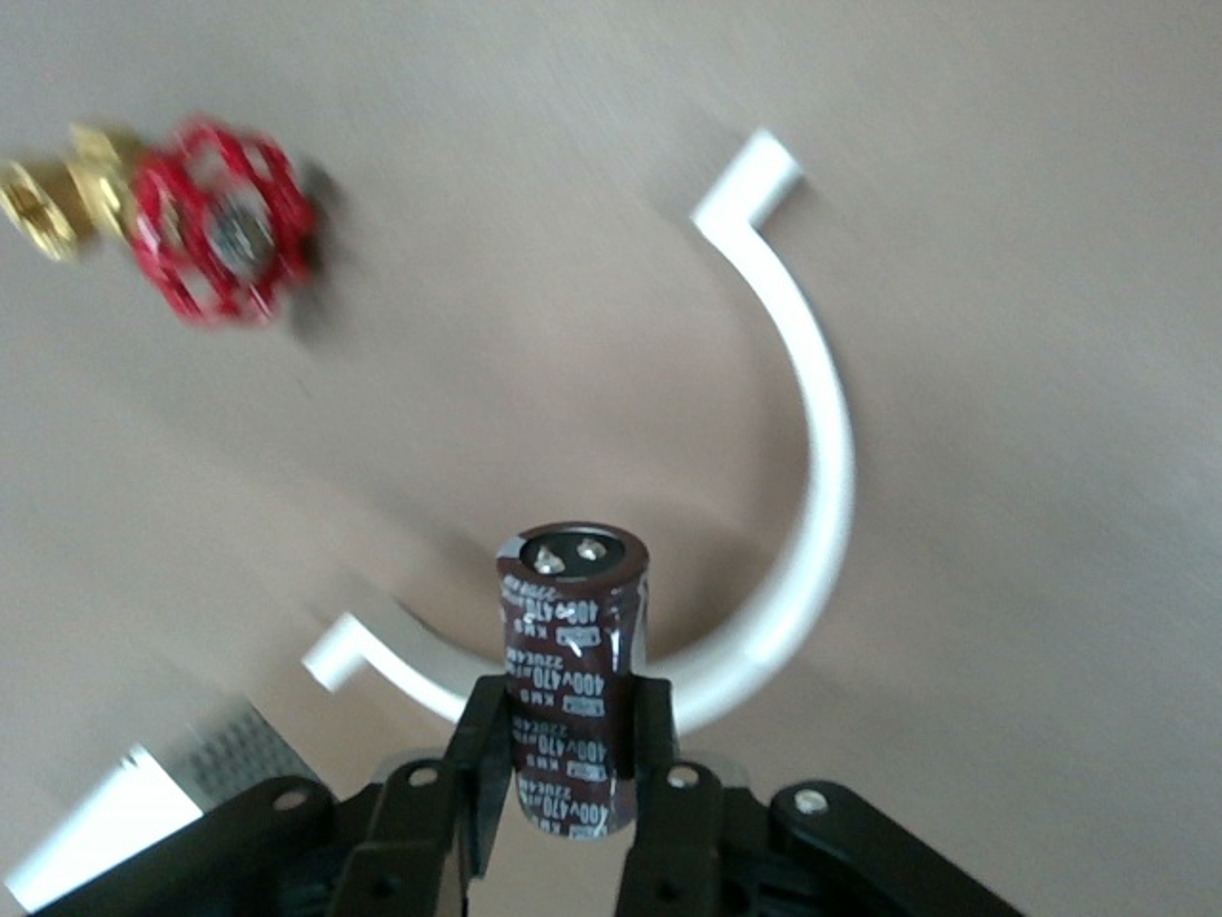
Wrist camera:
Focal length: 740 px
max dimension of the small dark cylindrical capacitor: 6.4 centimeters
